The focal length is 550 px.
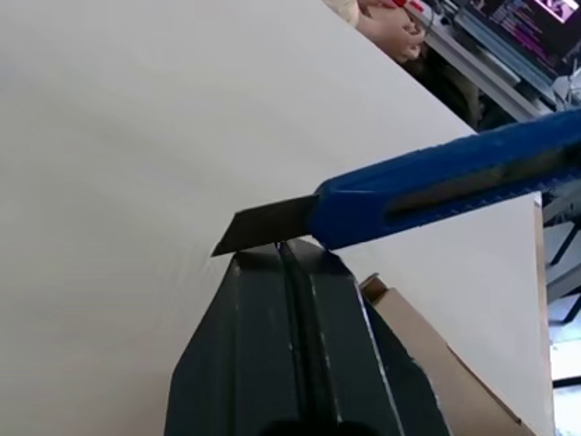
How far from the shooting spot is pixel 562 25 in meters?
1.191

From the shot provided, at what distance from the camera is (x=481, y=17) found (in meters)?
1.211

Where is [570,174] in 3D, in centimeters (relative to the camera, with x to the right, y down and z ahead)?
(5.0, -0.8, 10.2)

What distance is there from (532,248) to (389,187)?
415 mm

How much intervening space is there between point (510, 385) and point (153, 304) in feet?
0.684

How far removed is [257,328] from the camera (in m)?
0.068

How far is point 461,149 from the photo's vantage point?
3.61 inches

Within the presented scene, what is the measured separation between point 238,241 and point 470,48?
116.1cm

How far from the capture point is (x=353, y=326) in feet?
0.230

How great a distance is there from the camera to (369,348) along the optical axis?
2.65 inches

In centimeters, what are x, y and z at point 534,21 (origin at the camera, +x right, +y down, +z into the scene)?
(51.1, -41.5, 120.0)

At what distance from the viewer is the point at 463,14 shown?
1.184 meters

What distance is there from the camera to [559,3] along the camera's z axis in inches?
46.39

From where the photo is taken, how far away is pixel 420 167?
0.089 m

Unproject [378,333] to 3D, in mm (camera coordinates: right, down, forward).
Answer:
(11, 15, 72)

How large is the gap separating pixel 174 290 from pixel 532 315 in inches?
10.60
